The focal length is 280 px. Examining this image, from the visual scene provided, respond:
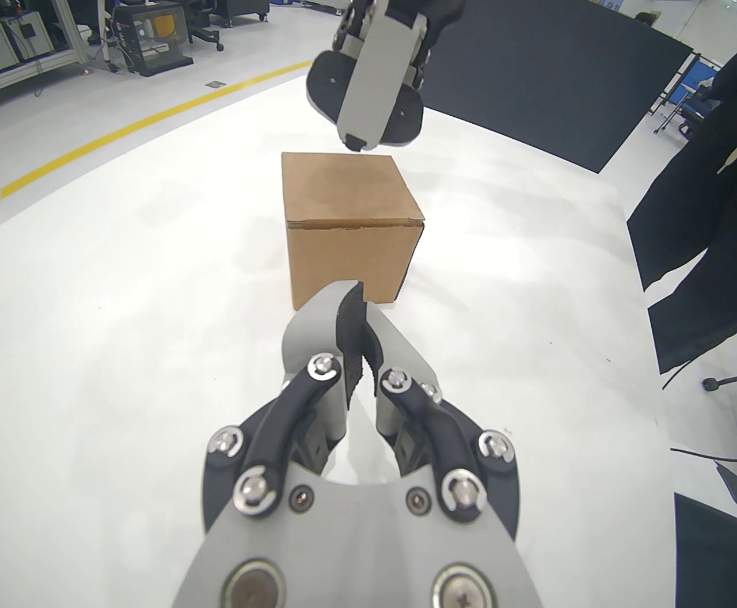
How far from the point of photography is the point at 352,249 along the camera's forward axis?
17.4cm

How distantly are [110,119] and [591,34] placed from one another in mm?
2305

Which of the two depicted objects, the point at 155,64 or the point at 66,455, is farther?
the point at 155,64

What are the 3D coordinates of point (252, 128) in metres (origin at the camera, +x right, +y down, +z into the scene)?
(-0.147, -0.246, 0.368)

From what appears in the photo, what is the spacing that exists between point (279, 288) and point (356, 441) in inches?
5.15

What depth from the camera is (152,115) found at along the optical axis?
1.576 metres

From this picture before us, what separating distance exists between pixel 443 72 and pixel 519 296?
0.979 m

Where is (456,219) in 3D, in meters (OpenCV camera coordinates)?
(0.112, -0.100, 0.312)

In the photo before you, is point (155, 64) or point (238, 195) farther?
point (155, 64)

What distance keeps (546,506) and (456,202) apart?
30.3 centimetres

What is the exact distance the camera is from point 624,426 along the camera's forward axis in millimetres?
192

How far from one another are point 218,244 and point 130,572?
0.736 ft

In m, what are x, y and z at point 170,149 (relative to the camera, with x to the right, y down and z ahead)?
(-0.227, -0.189, 0.315)

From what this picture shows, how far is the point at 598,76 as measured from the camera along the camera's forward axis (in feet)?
2.270

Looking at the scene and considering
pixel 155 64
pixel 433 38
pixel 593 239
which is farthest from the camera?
pixel 155 64

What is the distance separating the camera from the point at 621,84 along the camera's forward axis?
2.220ft

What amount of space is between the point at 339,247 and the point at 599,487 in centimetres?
23.0

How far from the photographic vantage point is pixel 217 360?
184mm

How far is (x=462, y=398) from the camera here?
190mm

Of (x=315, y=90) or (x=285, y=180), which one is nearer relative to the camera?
(x=315, y=90)

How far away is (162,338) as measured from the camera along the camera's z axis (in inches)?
7.42

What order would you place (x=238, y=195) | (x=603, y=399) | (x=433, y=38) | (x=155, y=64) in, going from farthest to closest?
(x=155, y=64), (x=238, y=195), (x=603, y=399), (x=433, y=38)

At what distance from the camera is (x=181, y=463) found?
0.148 metres
